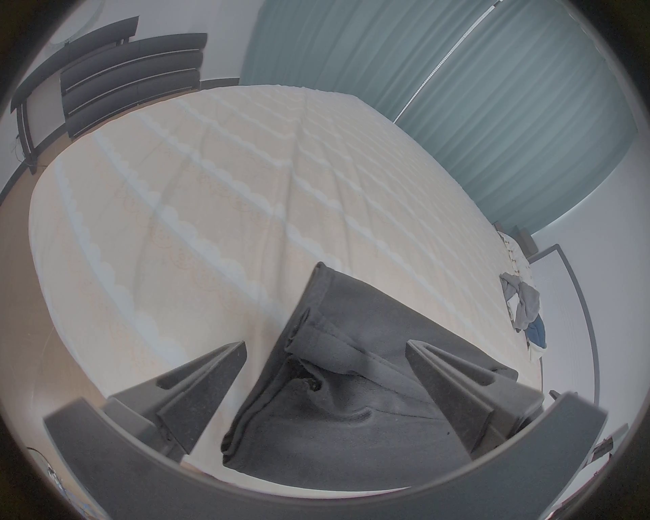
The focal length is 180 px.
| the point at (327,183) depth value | 24.2 cm |
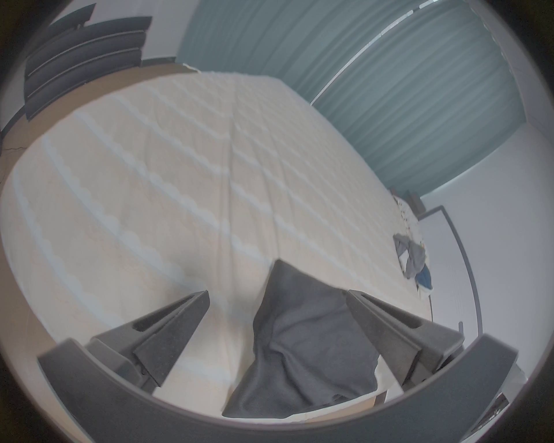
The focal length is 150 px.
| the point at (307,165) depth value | 39.1 cm |
